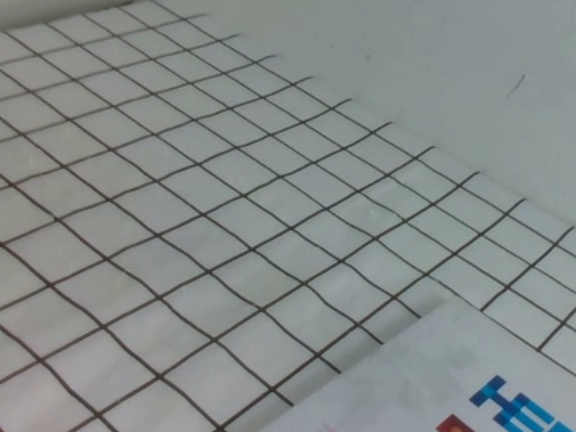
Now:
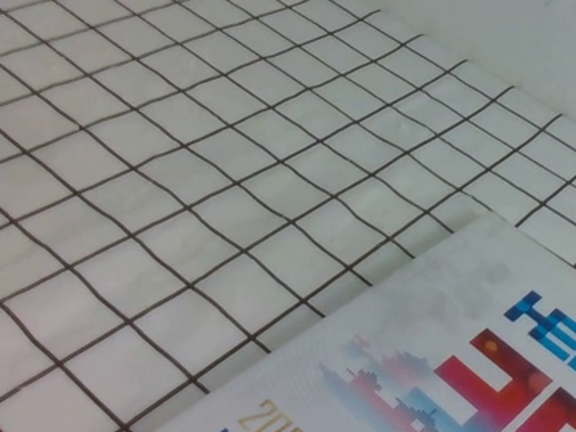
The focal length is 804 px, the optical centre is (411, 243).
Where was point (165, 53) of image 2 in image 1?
[141, 144]
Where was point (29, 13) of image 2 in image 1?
[8, 106]
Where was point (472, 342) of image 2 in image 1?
[438, 428]
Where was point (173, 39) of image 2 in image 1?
[149, 129]
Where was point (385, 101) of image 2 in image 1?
[354, 188]
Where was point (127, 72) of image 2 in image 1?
[102, 163]
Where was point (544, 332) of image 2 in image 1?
[509, 417]
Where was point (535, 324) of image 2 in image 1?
[500, 409]
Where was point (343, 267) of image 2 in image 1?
[312, 354]
